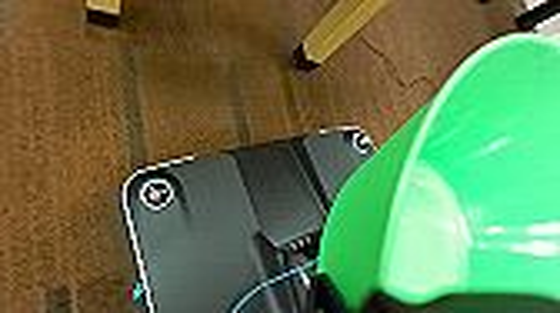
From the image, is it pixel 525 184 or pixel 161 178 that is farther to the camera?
pixel 161 178

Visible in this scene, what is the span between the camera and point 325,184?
696mm

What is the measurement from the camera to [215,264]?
1.710ft

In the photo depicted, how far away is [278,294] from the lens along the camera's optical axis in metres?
0.516

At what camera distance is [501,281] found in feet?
0.570

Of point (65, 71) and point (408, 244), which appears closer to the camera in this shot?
point (408, 244)

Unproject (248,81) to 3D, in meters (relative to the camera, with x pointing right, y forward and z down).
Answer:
(-0.111, 1.067, -0.266)

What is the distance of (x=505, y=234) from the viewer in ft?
0.597

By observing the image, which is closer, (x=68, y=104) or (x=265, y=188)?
(x=265, y=188)

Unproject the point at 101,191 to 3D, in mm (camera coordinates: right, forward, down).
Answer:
(-449, 761, 88)

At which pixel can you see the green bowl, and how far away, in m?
(468, 184), 0.186 m

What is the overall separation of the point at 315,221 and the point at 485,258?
47.3cm

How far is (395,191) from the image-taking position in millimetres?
108

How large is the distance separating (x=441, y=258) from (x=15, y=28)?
104.2cm

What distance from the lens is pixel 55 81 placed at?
30.61 inches

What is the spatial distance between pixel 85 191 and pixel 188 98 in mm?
385

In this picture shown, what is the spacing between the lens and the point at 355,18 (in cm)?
95.5

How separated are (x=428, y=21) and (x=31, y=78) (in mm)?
1933
